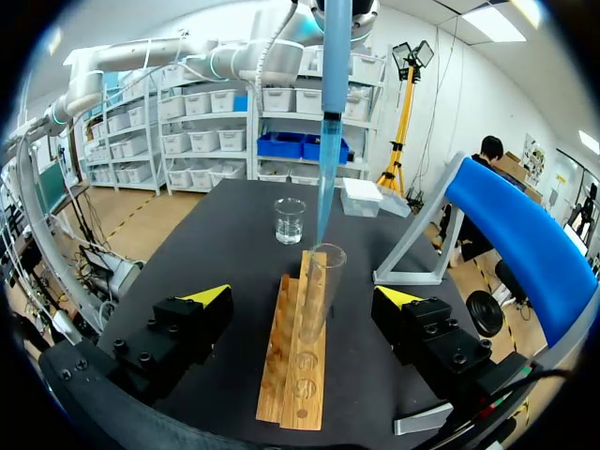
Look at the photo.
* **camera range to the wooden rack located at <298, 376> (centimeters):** 14.0
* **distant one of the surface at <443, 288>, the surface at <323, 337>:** surface at <443, 288>
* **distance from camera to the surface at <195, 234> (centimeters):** 42.4
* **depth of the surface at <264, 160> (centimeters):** 209.2
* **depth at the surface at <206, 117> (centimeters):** 161.7
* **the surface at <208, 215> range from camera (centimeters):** 49.9
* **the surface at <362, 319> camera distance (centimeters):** 28.4
